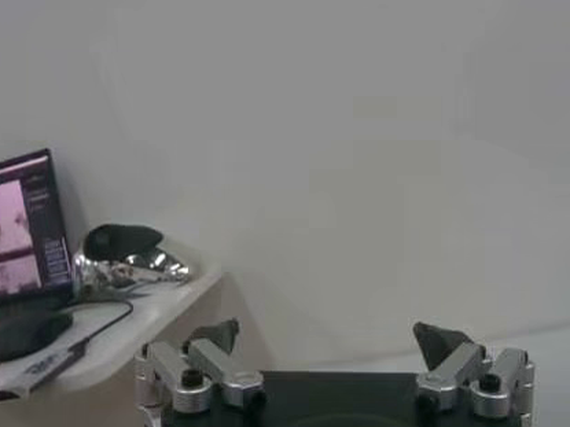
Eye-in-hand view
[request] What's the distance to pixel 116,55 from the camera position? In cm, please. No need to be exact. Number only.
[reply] 73
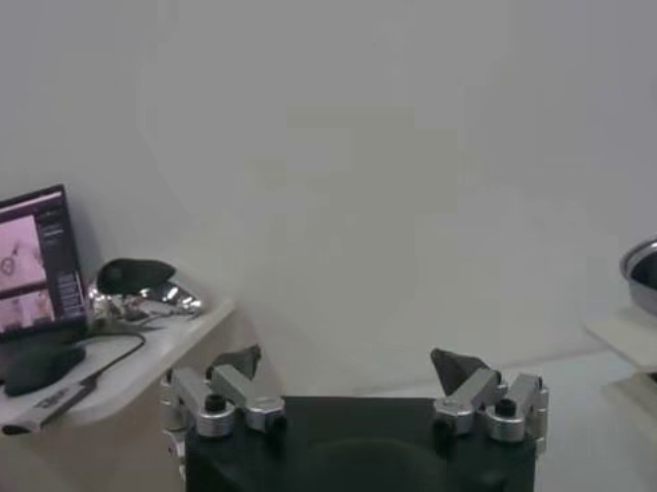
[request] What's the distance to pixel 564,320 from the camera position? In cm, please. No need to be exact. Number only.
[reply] 66
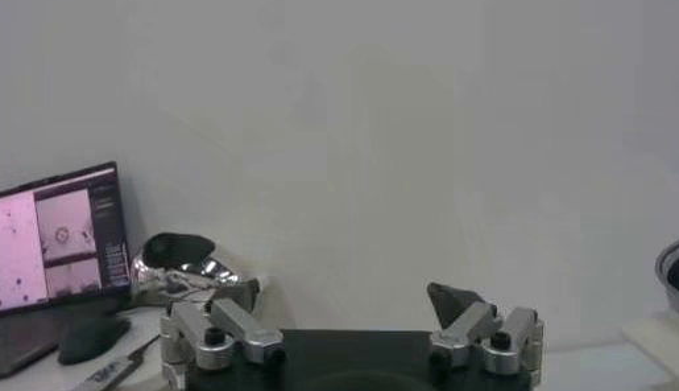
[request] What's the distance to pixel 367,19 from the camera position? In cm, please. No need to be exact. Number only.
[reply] 68
